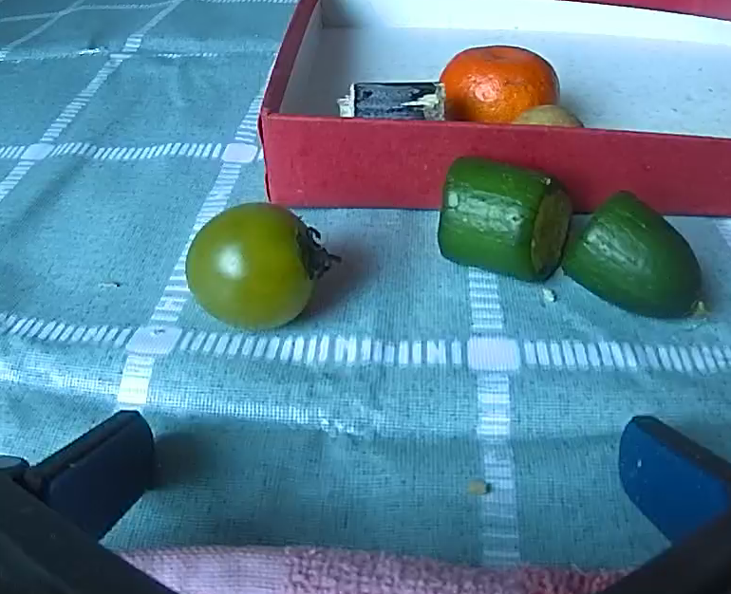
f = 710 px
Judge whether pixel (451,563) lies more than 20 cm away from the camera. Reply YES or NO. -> NO
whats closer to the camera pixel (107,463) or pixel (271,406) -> Pixel (107,463)
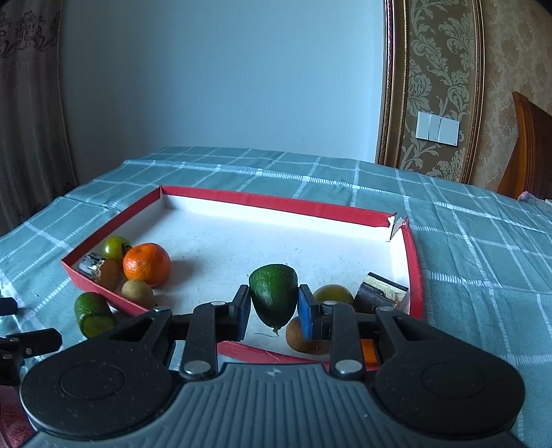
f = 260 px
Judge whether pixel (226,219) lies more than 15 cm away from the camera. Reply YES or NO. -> YES
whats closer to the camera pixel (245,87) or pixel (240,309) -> Pixel (240,309)
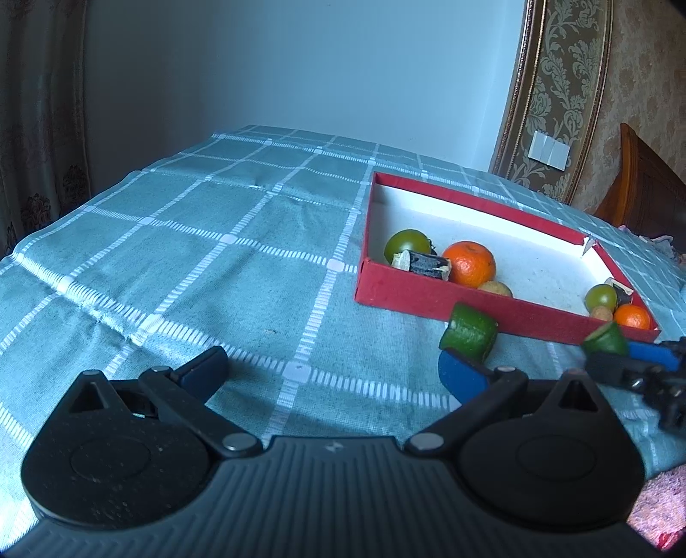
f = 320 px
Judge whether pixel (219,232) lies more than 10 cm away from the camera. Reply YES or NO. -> YES
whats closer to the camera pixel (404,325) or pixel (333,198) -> Pixel (404,325)
